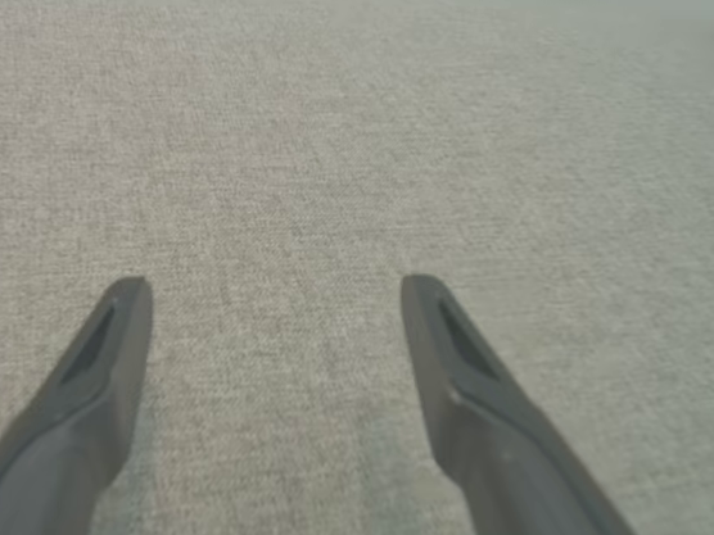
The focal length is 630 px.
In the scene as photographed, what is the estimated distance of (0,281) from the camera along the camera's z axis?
12.9 cm

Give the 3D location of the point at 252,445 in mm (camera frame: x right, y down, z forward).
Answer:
(-20, 34, 120)

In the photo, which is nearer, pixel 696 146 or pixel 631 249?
pixel 631 249

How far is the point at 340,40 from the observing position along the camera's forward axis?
0.251 meters

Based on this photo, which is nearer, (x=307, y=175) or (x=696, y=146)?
(x=307, y=175)

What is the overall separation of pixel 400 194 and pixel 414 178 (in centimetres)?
1.0

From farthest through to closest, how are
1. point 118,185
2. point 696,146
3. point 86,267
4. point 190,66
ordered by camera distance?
1. point 696,146
2. point 190,66
3. point 118,185
4. point 86,267

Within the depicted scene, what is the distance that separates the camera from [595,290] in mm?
175

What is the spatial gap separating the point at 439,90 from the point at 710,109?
0.130 meters

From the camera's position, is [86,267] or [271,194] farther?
[271,194]

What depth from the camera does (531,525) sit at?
0.066 meters

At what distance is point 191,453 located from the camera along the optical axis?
0.116 m

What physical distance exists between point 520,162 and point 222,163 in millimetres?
98

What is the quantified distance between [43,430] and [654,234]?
0.183 m

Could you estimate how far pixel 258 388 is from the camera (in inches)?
5.06

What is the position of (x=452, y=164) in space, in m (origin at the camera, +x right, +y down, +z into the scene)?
(0.029, -0.032, 0.200)

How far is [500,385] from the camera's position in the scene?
0.082 meters

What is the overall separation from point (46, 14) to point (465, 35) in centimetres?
17.5

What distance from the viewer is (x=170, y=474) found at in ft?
0.368

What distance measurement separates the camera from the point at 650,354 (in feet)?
0.539

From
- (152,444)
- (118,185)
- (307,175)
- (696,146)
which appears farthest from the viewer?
(696,146)

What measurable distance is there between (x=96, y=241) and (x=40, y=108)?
2.26 inches

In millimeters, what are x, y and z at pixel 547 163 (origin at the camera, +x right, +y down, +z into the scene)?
(62, -34, 215)
